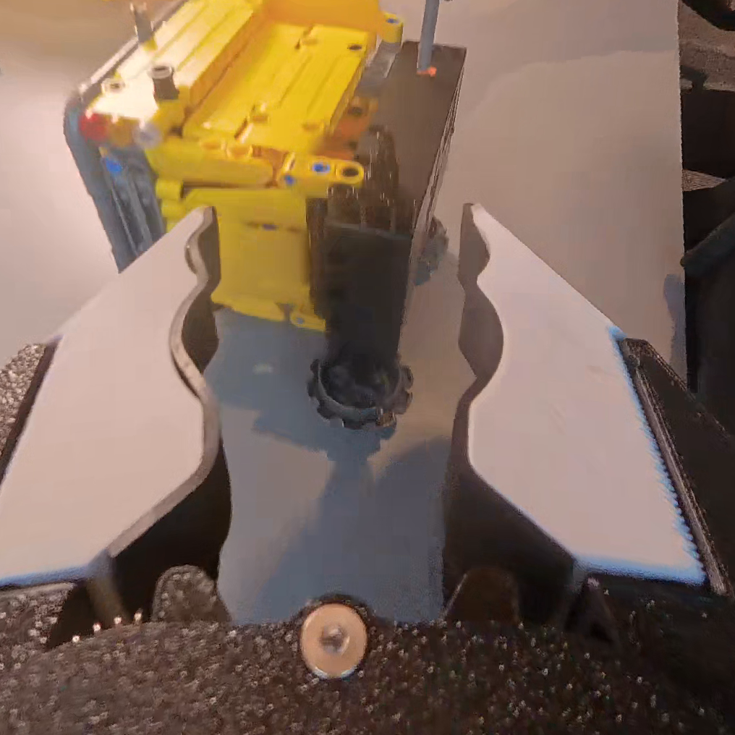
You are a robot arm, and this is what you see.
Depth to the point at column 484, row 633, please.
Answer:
approx. 58 mm
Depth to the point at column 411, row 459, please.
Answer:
approx. 230 mm
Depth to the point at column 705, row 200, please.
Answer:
approx. 321 mm
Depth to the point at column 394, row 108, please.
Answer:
approx. 177 mm
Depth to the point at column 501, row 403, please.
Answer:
approx. 84 mm
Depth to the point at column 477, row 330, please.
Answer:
approx. 109 mm
